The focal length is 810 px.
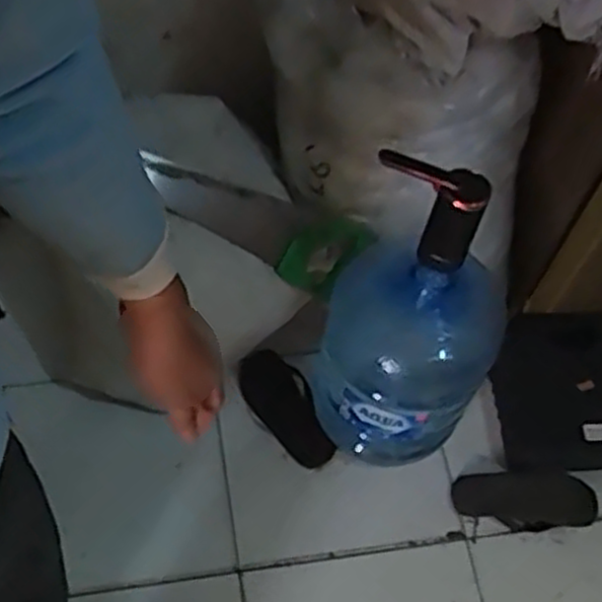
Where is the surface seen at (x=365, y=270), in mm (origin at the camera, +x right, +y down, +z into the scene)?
(94, -41, 1215)

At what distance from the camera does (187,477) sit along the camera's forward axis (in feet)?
4.464

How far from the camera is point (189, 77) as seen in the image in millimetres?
1378

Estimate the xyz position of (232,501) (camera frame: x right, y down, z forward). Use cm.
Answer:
(-11.8, 34.5, 135.1)

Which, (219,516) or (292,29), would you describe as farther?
(219,516)

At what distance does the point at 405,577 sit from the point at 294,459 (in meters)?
0.279

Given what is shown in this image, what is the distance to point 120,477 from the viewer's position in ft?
4.426

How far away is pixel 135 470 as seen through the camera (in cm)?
135.8

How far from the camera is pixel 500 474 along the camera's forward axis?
1.420m

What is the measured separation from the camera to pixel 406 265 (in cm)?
114.2

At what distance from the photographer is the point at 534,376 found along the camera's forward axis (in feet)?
4.816

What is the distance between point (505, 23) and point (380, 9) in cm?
17.0

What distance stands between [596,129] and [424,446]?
561 millimetres

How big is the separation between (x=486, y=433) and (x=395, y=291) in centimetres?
43.2

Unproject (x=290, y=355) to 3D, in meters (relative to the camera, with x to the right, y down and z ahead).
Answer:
(-0.020, 0.101, 1.447)

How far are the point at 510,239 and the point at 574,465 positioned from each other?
16.41 inches

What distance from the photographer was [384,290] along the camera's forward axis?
46.03 inches

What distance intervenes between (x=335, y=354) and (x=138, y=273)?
71.0 cm

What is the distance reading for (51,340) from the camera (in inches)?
51.02
